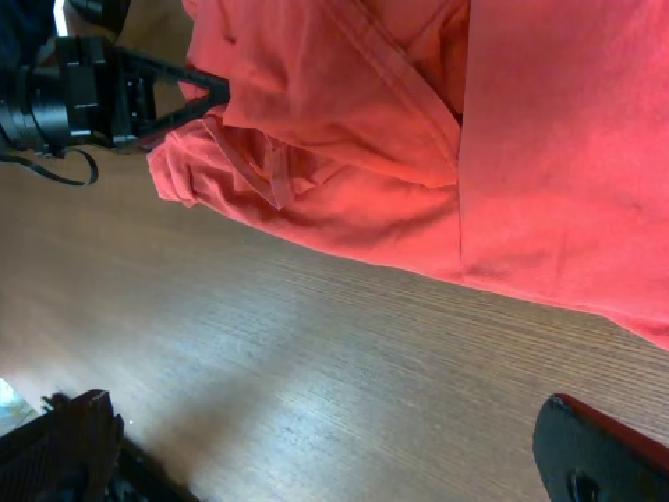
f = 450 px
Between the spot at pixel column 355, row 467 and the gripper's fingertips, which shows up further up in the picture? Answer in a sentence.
In the picture, the gripper's fingertips appear further up.
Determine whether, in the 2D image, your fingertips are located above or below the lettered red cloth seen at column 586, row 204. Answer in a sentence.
In the 2D image, the fingertips are below the lettered red cloth seen at column 586, row 204.
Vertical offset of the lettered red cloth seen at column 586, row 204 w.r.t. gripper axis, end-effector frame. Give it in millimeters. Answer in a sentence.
In the gripper frame, the vertical correction needed to align with the lettered red cloth is 7 mm up.
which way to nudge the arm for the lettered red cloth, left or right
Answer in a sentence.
Relative to the end effector, the lettered red cloth falls on the right.
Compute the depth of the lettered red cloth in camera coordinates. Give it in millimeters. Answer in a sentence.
Seen from the camera, the lettered red cloth lies at a depth of 199 mm.
